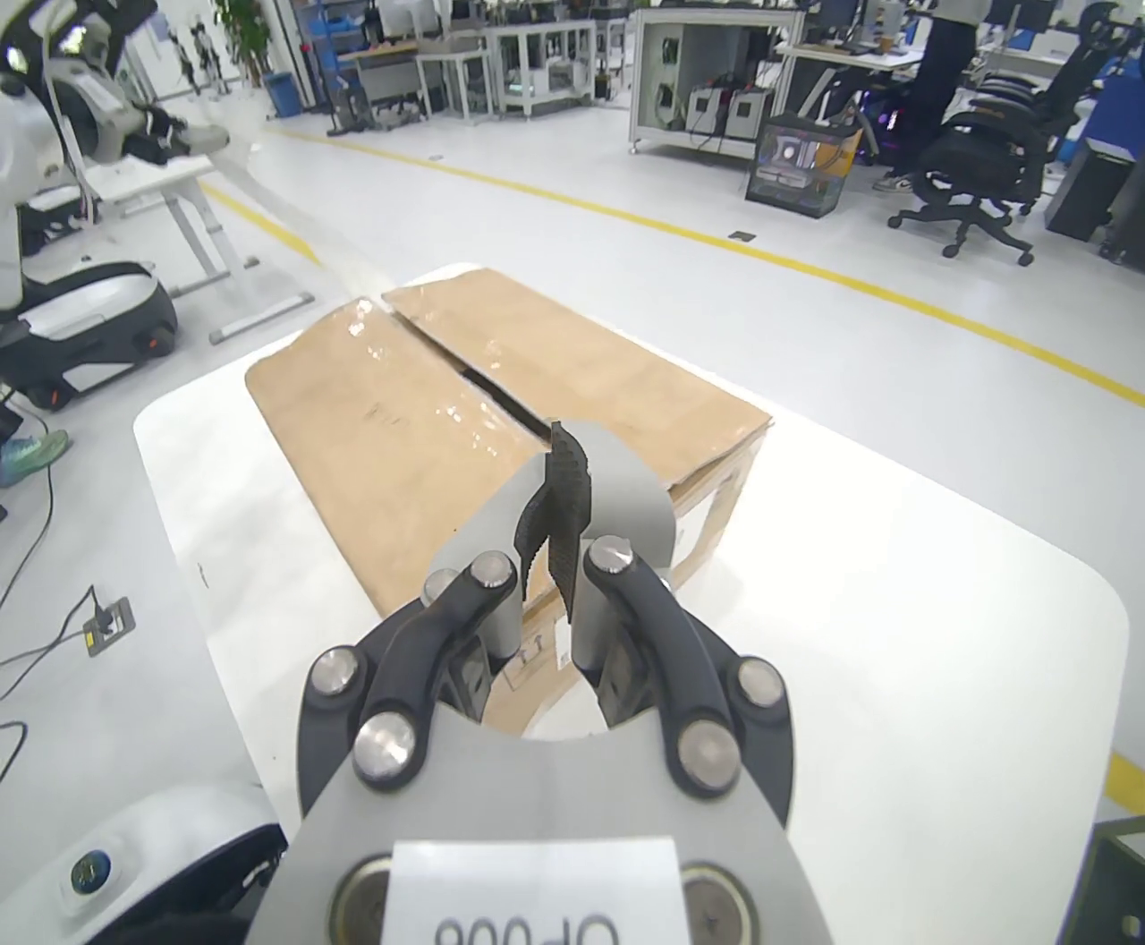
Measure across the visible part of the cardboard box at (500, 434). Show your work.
Physical size ≈ 29.9 cm
Opposite edges: (286, 455), (760, 410)
Size in pixels = √((760 − 286)² + (455 − 410)²) = 476 px
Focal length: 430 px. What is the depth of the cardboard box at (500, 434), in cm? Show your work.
Distance from the camera = focal length × physical size ÷ size in pixels = 430 × 29.9 ÷ 476 = 27.0 cm
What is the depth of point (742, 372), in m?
1.467
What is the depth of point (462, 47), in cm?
424.2
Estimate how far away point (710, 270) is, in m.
1.952
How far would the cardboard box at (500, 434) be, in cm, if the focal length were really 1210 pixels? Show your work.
Distance from the camera = focal length × physical size ÷ size in pixels = 1210 × 29.9 ÷ 476 = 76.0 cm
